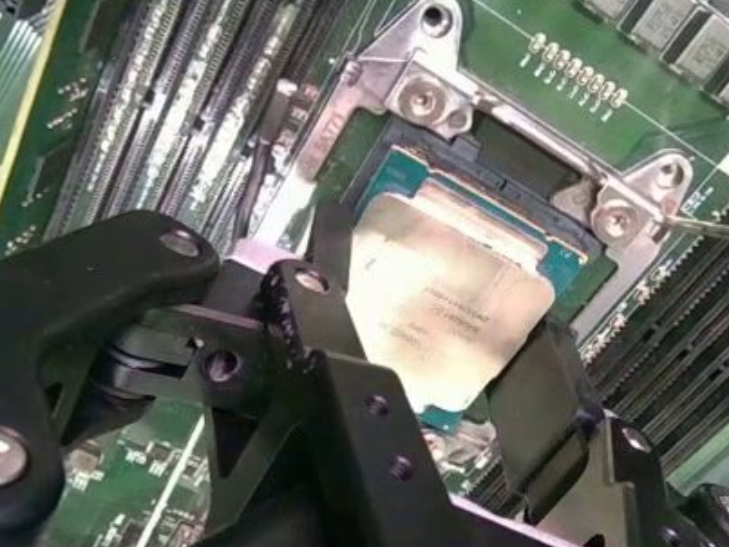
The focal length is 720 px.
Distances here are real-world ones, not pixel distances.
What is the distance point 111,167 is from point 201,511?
0.101 meters

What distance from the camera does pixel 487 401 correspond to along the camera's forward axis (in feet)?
0.519

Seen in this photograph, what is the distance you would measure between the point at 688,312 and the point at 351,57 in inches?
3.63

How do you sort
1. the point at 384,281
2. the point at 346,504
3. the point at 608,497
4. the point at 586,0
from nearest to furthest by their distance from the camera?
the point at 346,504, the point at 608,497, the point at 586,0, the point at 384,281

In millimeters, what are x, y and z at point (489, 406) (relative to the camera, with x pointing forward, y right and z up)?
(157, 28, -30)

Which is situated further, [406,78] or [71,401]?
[406,78]

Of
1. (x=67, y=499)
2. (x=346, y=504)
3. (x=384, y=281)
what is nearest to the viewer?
(x=346, y=504)

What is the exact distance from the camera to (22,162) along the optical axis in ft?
0.398

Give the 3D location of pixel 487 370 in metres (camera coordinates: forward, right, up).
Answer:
(0.156, 0.027, -0.021)

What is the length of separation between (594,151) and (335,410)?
8.8 centimetres

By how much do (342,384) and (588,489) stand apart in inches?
1.92

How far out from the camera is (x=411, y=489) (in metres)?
0.077

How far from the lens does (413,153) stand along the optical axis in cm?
14.1

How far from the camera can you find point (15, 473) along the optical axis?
6.2cm

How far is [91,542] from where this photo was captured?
0.207 metres

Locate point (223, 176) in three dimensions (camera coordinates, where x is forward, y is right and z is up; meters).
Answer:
(0.150, -0.029, 0.020)

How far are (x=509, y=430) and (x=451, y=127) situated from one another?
0.062 m

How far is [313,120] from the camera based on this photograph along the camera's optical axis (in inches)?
5.68

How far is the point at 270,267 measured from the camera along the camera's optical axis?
12.1cm

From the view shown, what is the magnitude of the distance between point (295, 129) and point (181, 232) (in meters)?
0.042

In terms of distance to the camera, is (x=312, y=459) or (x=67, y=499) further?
(x=67, y=499)

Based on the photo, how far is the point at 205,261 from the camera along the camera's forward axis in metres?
0.109

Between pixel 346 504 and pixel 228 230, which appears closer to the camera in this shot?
pixel 346 504
